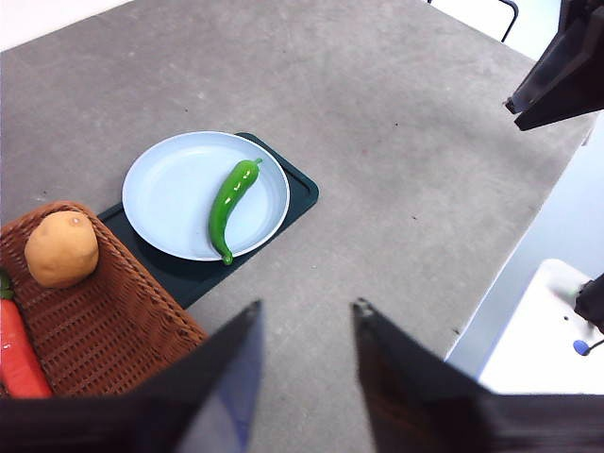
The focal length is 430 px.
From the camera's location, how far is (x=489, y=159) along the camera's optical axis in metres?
0.67

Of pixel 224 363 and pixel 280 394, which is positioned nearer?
pixel 224 363

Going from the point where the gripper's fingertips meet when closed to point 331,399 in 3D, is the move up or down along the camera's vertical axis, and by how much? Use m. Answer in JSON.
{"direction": "down", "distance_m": 0.150}

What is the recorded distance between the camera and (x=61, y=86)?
63.9 centimetres

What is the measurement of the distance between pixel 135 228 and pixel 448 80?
0.59 meters

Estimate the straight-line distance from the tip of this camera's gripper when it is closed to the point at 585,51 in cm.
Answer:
22.4

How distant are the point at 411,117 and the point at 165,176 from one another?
401 mm

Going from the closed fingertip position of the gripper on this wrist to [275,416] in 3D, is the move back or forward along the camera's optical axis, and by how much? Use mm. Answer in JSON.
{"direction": "forward", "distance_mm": 290}

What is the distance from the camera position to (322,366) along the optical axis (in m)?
0.46

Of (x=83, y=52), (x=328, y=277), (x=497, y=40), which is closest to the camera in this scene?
(x=328, y=277)

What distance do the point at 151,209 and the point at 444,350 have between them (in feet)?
1.27

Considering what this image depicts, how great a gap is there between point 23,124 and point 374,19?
0.65m

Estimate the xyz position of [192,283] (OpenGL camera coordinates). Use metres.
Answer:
(-0.131, -0.064, -0.486)

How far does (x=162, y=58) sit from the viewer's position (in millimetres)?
707

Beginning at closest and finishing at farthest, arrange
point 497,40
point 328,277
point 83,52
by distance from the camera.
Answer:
point 328,277 < point 83,52 < point 497,40

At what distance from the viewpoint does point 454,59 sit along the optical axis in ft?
2.67

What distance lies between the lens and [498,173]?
65.9 centimetres

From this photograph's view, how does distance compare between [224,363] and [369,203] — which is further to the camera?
[369,203]

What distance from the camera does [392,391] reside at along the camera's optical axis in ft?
0.30

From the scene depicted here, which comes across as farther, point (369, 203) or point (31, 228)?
point (369, 203)

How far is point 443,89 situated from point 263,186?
39.7cm

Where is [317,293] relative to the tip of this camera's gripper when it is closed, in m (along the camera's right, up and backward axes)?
(0.010, -0.051, -0.371)

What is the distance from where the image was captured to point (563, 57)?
24.8 centimetres

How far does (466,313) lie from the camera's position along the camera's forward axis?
0.52 metres

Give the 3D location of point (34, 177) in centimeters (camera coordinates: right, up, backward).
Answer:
(-34.5, 6.2, -54.1)

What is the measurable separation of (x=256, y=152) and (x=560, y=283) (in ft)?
1.44

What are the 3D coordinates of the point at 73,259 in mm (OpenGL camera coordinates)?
(-225, -31, -411)
